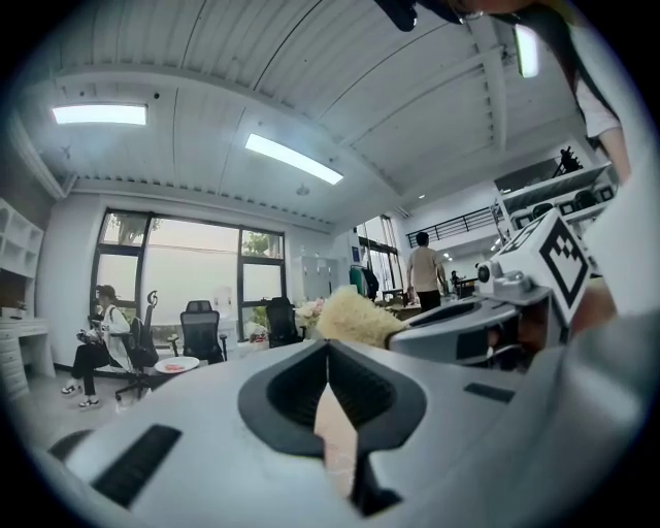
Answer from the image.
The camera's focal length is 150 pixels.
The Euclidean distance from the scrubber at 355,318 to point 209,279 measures 2.95 m.
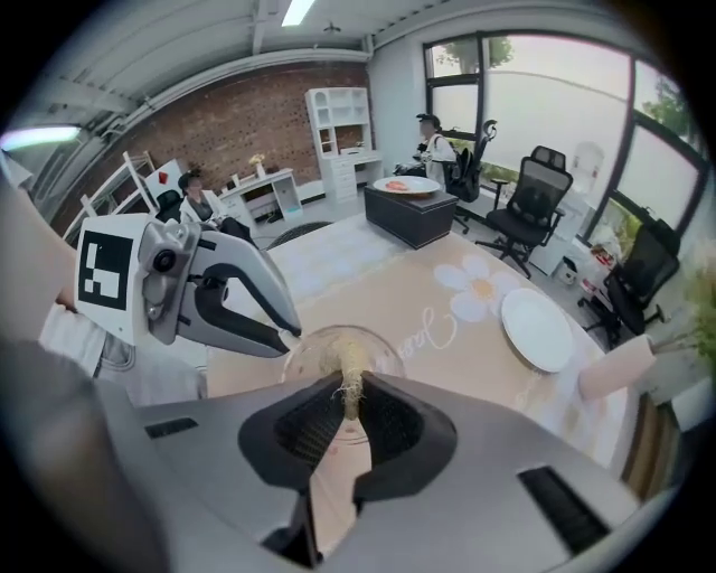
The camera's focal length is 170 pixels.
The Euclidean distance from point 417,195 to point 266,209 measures 3.00 m.
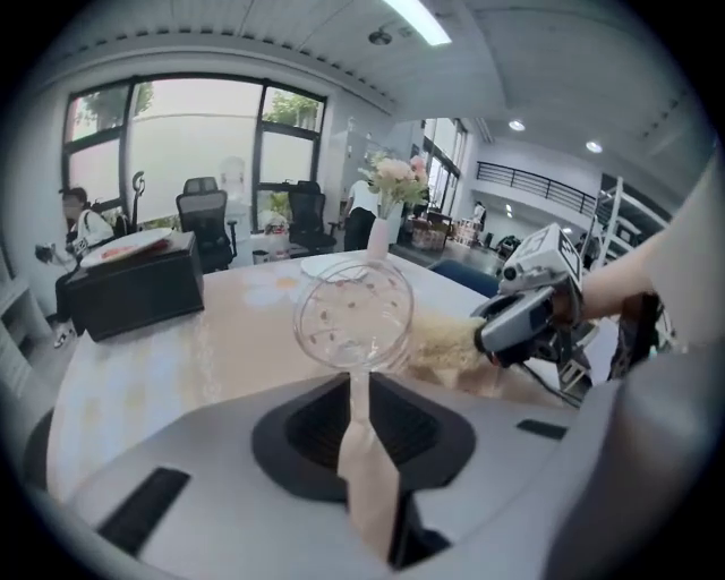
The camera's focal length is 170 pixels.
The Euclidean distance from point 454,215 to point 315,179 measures 3.96 m.
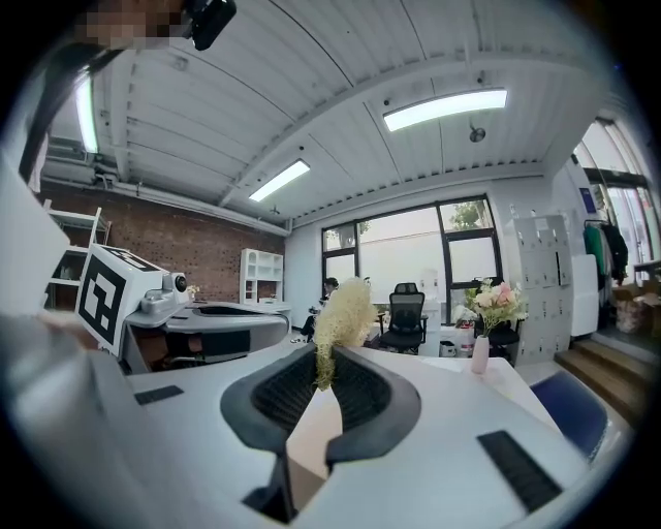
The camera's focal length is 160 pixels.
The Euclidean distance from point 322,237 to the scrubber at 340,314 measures 3.77 m.
